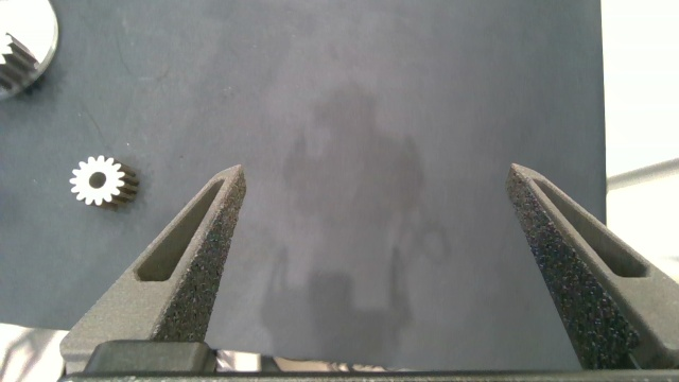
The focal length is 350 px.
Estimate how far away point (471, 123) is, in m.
0.349
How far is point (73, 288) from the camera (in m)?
0.288
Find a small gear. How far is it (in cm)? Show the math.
Location: (104, 181)
Edge pixels: (98, 204), (110, 158)
Apparent size = √((110 − 98)² + (204 − 158)²) = 48 px
Physical size ≈ 3.9 cm
Depth = focal length × physical size / apparent size = 350 × 3.9 / 48 = 28.4 cm
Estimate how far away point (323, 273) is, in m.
0.309
